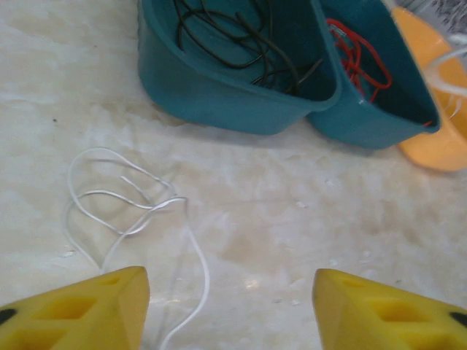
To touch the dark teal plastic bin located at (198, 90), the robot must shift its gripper 2 centimetres to the left, 4 centimetres up and 12 centimetres forward.
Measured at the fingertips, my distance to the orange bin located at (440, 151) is 36 centimetres.
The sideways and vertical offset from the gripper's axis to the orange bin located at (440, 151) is 25 centimetres to the right and 5 centimetres down.
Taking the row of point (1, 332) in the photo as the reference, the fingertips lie above it.
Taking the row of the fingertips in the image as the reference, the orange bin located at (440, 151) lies above it.
